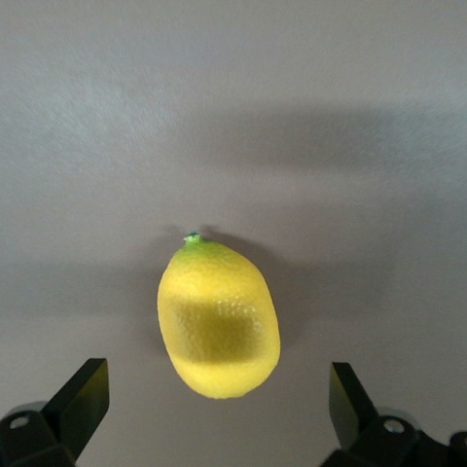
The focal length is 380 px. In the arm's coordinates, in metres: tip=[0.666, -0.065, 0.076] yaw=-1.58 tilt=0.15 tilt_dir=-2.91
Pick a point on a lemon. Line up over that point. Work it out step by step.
Lemon: at (218, 319)
Spot straight below the gripper: (220, 354)
Gap right in the image ≈ 0.000 m
Gap up in the image ≈ 0.017 m
Image right, in the arm's axes = (cos(yaw), sin(yaw)) = (cos(-1.58), sin(-1.58)) = (-0.009, -1.000)
Image up, in the arm's axes = (-sin(yaw), cos(yaw)) = (1.000, -0.009)
Move = gap right × image right + gap up × image up = 0.000 × (-0.009, -1.000) + 0.017 × (1.000, -0.009) = (0.017, 0.000) m
Goal = tip + move = (0.666, -0.065) + (0.017, 0.000) = (0.683, -0.065) m
Length of the move = √(0.017² + 0.000²) = 0.017 m
Lined up to begin with (within 0.02 m)? 0.017 < 0.02, so yes
